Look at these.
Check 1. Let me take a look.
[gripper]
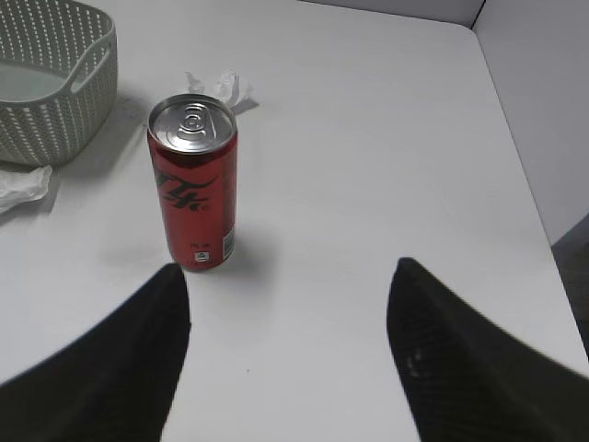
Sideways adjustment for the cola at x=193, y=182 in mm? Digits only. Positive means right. -60
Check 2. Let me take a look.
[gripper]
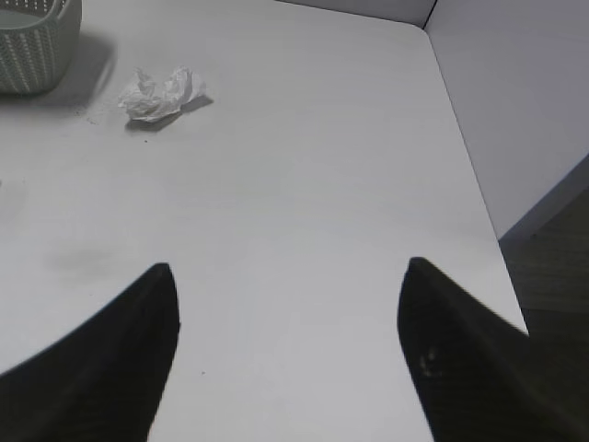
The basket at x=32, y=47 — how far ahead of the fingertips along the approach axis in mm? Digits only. 343
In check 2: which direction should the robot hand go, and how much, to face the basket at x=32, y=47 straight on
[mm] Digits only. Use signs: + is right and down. (-230, -32)
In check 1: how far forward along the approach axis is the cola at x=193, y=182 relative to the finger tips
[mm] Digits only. 171
